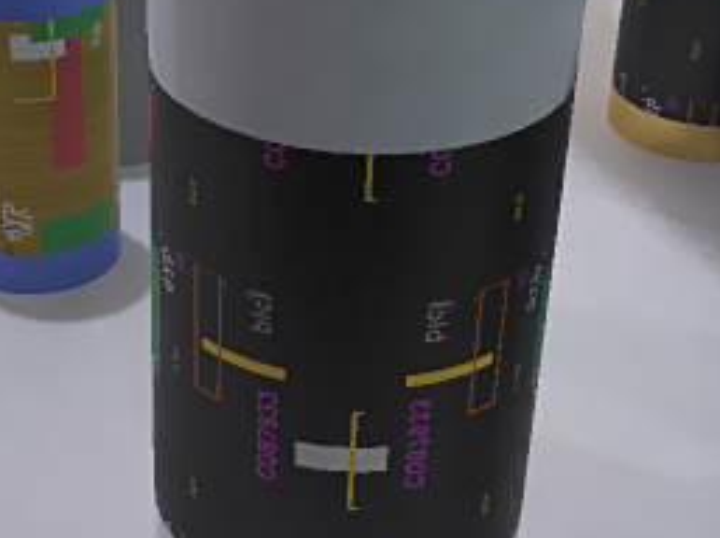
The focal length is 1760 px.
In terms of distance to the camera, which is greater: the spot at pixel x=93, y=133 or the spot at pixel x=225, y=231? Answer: the spot at pixel x=93, y=133
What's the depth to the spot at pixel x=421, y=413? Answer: approximately 0.363 meters
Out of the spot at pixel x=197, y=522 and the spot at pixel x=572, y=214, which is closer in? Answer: the spot at pixel x=197, y=522
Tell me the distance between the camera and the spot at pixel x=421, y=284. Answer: approximately 0.345 meters
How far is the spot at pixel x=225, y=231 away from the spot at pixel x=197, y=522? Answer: approximately 0.080 meters
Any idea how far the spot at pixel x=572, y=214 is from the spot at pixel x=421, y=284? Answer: approximately 0.281 meters
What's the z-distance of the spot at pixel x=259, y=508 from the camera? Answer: approximately 0.378 meters
